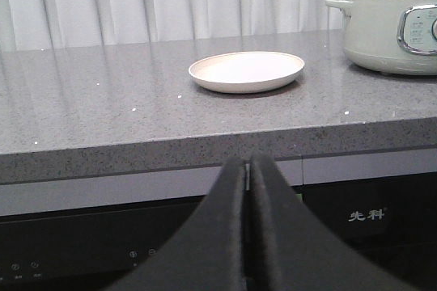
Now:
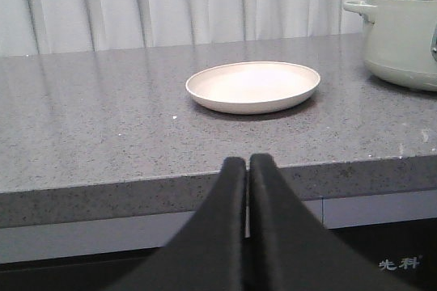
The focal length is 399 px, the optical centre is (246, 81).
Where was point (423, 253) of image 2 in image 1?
[387, 206]
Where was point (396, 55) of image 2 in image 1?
[368, 43]
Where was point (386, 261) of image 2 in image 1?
[356, 212]
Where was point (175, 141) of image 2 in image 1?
[180, 114]
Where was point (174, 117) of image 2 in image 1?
[179, 96]
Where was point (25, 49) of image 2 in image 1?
[40, 44]
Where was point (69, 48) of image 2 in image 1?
[80, 43]
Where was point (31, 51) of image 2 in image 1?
[45, 45]
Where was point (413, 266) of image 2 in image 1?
[379, 217]
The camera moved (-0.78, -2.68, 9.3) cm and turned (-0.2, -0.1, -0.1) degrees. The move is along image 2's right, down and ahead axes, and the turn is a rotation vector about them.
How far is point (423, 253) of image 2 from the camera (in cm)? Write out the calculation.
Same point in image 1: (387, 206)
Lens distortion: small
Corrected for the turn = (387, 206) rotated by (0.2, 0.1, 0.1) degrees = (387, 205)
Disparity in y = 205 − 253 = -48 px
Pixels from centre = 205 − 81 = 124 px
Depth = (focal length × move down − pixels from centre × move ahead) / disparity = (399 × (-2.68) − 124 × 9.3) / (-48) = (-1069.32 − 1153.2) / (-48) = -2222.52 / (-48) = 46.3 cm
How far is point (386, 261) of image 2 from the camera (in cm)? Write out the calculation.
Same point in image 1: (356, 212)
Lens distortion: small
Corrected for the turn = (356, 212) rotated by (0.2, 0.1, 0.1) degrees = (356, 211)
Disparity in y = 211 − 261 = -50 px
Pixels from centre = 211 − 81 = 130 px
Depth = (focal length × move down − pixels from centre × move ahead) / disparity = (399 × (-2.68) − 130 × 9.3) / (-50) = (-1069.32 − 1209) / (-50) = -2278.32 / (-50) = 45.6 cm
